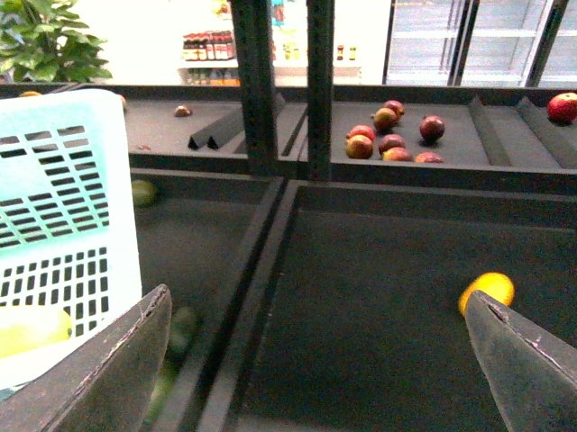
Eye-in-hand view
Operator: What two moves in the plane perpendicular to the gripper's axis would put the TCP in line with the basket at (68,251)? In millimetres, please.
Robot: Left by 285 mm, down by 188 mm
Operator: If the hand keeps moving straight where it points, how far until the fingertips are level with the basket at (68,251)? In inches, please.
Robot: Roughly 11.5 in
